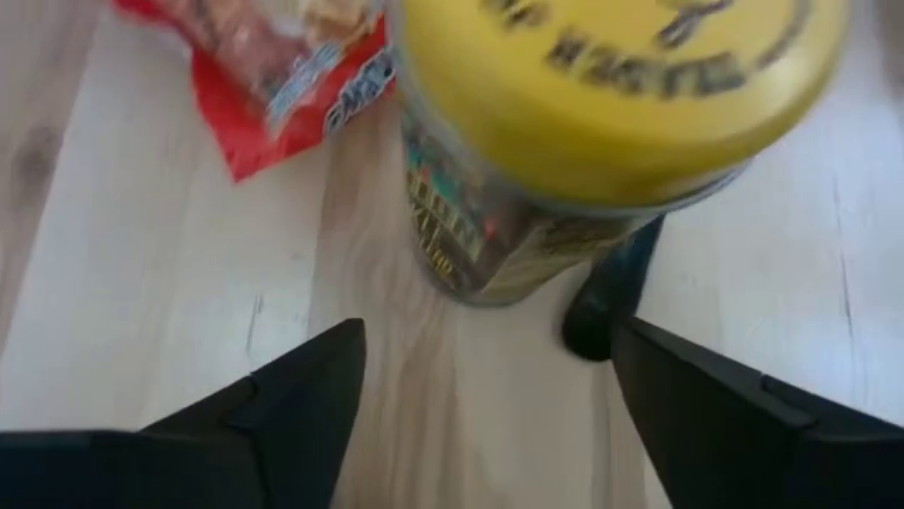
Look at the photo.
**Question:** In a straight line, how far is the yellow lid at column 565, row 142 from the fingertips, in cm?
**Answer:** 7.2 centimetres.

